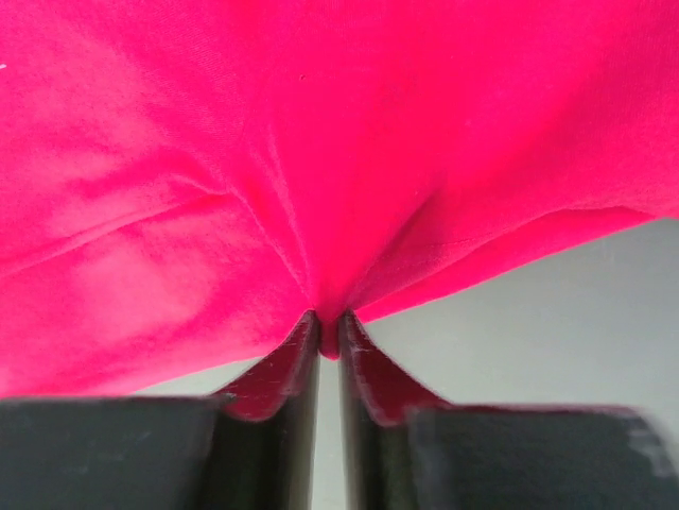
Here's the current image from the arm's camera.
Question: nearer the camera? the red cloth located at x=318, y=128 or the spot at x=106, y=303
A. the red cloth located at x=318, y=128
B. the spot at x=106, y=303
Answer: A

Question: is the camera less than 0.07 m away from the spot at x=25, y=422
A. No
B. Yes
Answer: B

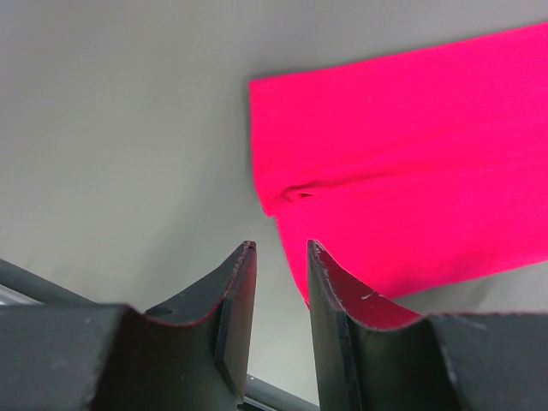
Question: is the camera less than 0.13 m away from the red t-shirt located at x=411, y=171
A. Yes
B. No
Answer: B

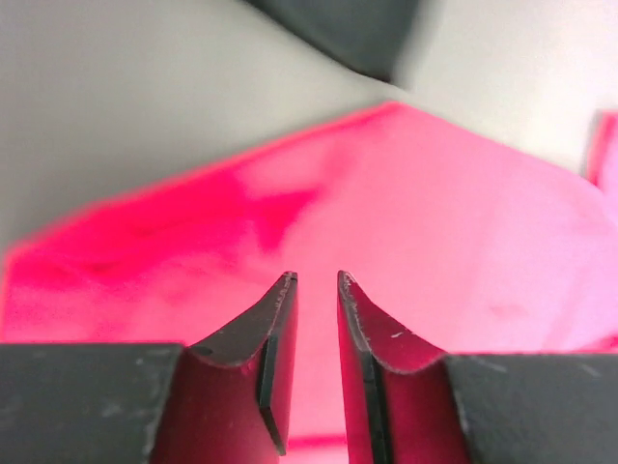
Question: is the camera less than 0.1 m away from the spot at x=183, y=199
A. No
B. Yes
Answer: A

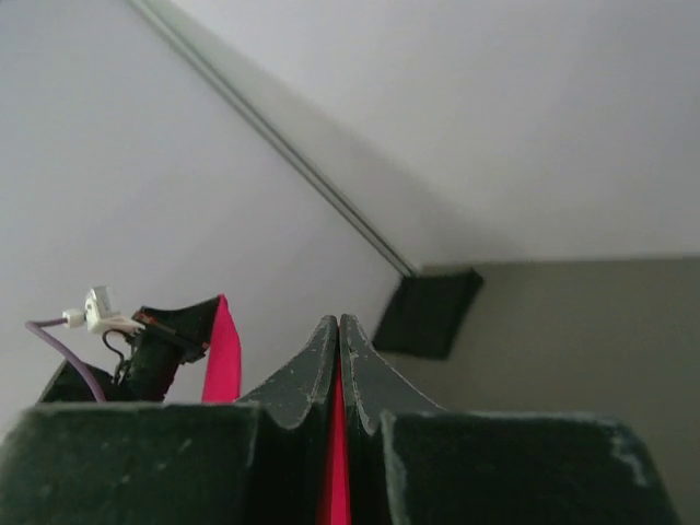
Question: is the camera less than 0.6 m away from the wall located at x=219, y=131
A. No
B. Yes
Answer: A

